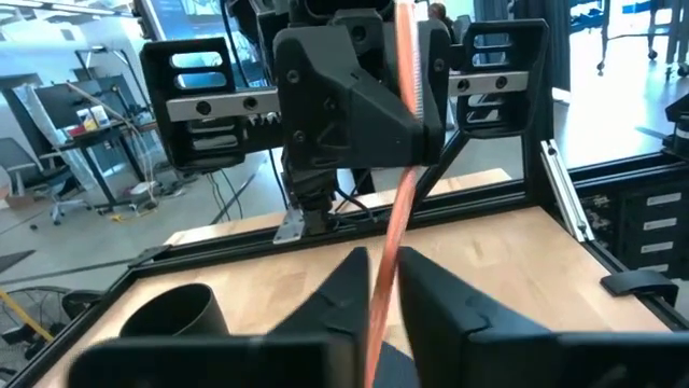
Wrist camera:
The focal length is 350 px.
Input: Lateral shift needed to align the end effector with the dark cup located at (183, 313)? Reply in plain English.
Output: Looks like 17.4 cm left.
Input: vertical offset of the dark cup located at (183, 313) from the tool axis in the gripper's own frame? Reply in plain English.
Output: Looks like 17.0 cm down.
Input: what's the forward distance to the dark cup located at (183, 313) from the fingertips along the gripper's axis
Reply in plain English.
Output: Around 18.7 cm forward.
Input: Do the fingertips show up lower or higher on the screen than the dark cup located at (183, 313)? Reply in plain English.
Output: The fingertips are higher in the camera image.
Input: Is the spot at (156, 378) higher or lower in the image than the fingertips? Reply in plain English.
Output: In the image, the spot at (156, 378) appears lower than the fingertips.
